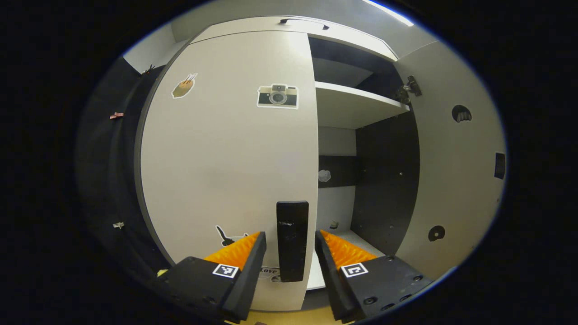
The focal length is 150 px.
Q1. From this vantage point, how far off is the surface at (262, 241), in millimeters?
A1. Approx. 130 millimeters.

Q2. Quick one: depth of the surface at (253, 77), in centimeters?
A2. Approx. 16.1 centimeters.

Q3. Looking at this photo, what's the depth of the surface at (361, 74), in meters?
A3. Approx. 0.325 meters.

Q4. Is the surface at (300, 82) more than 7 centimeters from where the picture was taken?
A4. Yes.

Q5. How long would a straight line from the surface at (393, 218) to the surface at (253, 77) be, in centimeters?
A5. Approx. 46.2 centimeters.

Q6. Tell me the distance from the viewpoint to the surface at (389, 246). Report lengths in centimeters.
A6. Approx. 26.6 centimeters.

